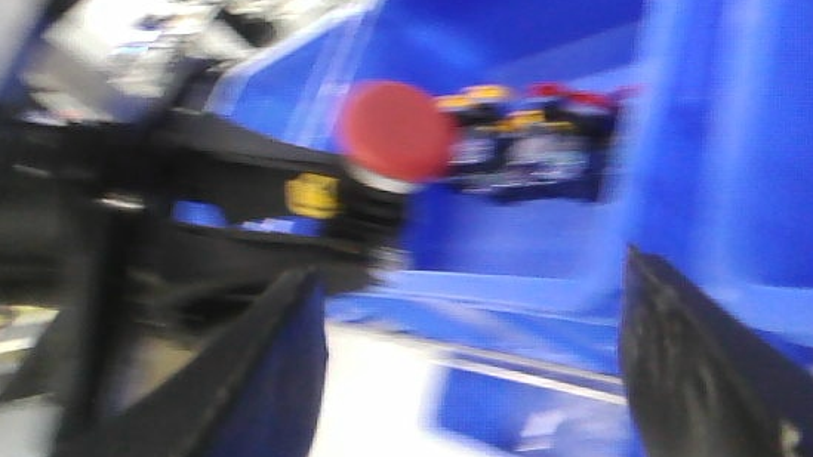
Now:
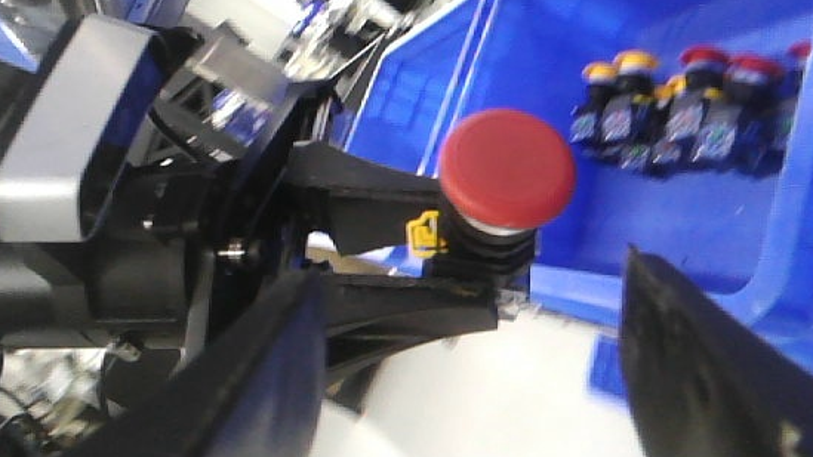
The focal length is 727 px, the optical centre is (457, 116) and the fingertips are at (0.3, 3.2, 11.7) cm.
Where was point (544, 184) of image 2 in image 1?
[426, 145]
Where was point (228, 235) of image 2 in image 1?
[106, 186]
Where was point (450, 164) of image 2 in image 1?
[349, 122]
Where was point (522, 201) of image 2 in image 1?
[407, 158]
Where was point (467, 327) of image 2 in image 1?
[346, 285]
